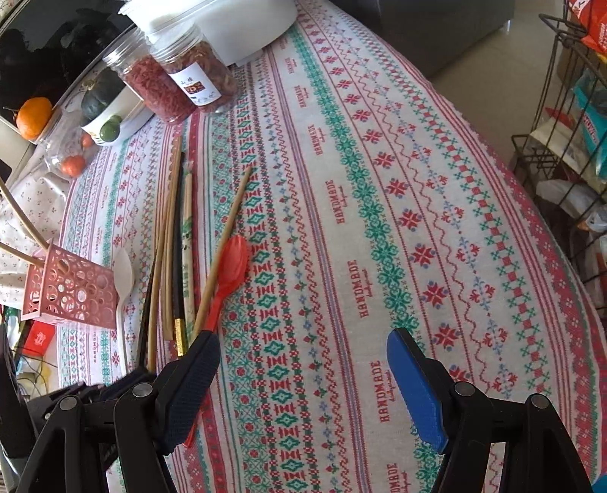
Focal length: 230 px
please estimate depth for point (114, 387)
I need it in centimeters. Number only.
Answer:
17.4
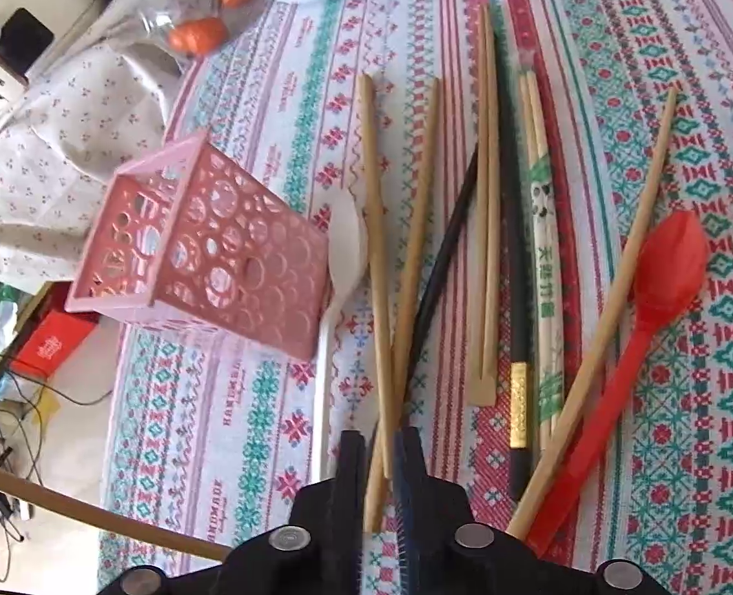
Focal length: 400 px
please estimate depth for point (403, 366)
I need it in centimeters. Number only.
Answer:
20.2
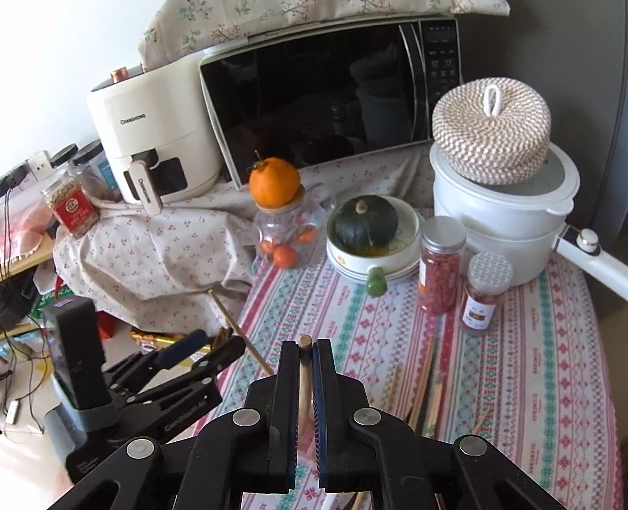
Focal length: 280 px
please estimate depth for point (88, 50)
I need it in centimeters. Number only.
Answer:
60.5
